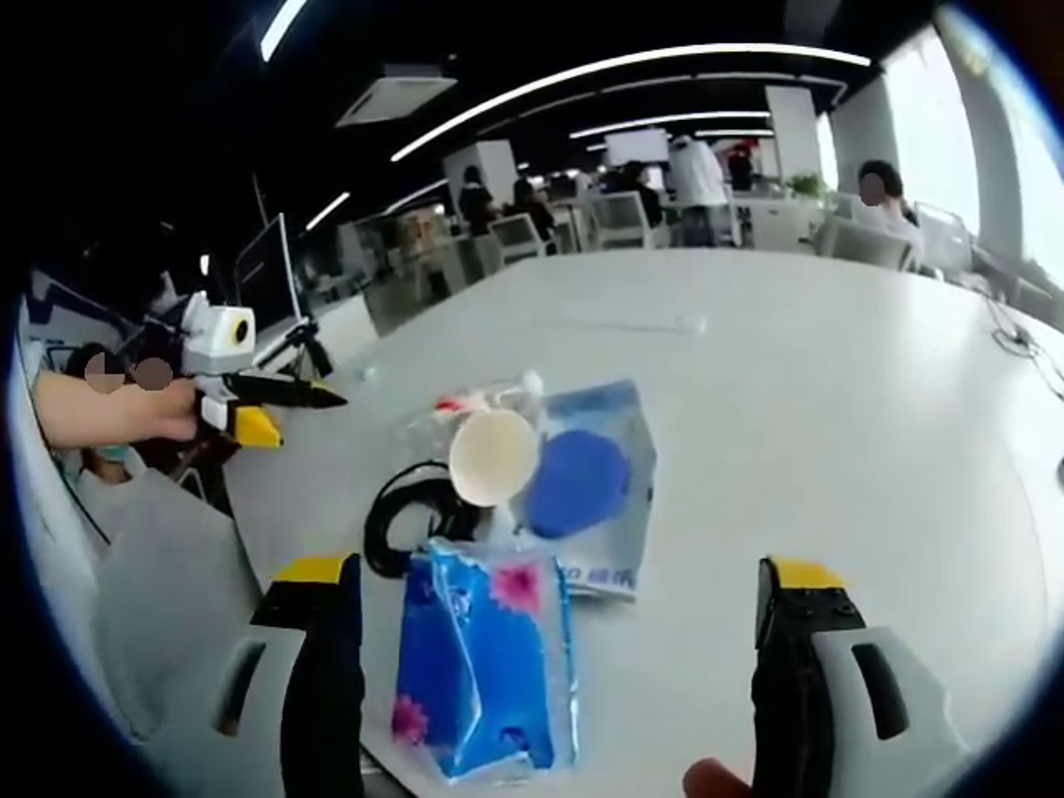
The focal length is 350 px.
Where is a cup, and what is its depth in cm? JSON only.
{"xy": [494, 456], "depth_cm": 26.1}
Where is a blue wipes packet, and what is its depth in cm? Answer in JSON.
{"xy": [586, 477], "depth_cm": 27.9}
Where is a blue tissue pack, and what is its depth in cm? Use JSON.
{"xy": [482, 660], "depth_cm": 14.7}
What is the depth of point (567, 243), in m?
3.65
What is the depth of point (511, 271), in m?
1.12
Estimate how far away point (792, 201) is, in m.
2.14
